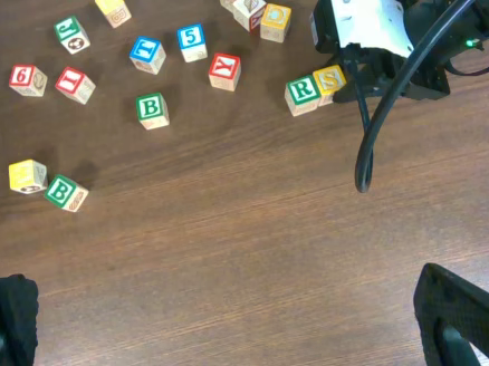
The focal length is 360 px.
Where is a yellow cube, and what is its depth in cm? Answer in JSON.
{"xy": [26, 174], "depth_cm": 41.7}
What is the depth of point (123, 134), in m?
0.449
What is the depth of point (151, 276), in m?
0.400
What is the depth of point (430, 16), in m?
0.288
